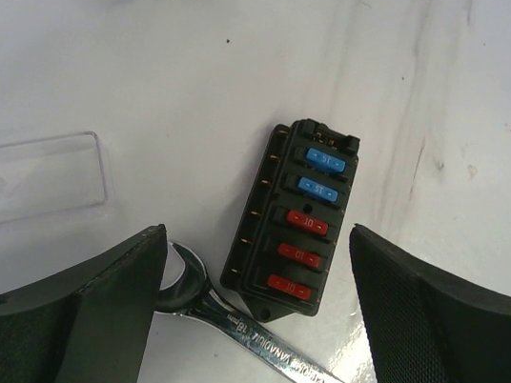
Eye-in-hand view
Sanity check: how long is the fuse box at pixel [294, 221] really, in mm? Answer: 104
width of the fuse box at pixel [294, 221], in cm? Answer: 5.0
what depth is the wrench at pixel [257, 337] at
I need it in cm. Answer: 18.6
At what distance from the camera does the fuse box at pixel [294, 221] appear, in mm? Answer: 171
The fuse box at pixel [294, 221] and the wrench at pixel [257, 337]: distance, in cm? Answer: 6.4
